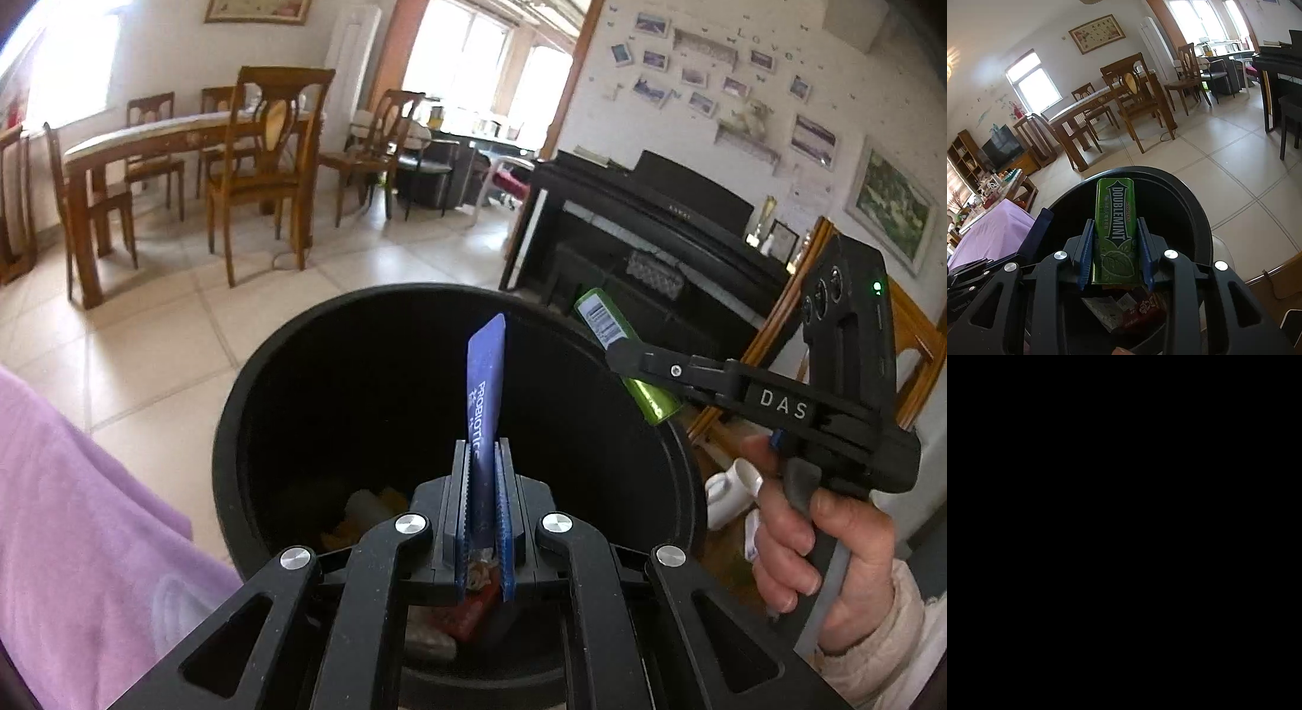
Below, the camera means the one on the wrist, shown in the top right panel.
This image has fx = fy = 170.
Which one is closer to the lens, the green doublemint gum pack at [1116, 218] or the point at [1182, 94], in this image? green doublemint gum pack at [1116, 218]
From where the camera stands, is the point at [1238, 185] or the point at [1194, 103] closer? point at [1238, 185]
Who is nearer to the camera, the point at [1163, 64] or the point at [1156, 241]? point at [1156, 241]
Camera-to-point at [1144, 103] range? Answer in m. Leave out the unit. 1.61
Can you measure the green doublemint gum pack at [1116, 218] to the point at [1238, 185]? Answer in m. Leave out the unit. 1.08
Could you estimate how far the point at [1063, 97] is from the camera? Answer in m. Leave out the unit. 2.82
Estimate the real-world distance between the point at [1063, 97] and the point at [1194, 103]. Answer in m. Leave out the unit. 2.35
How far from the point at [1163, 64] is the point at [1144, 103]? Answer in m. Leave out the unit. 1.55
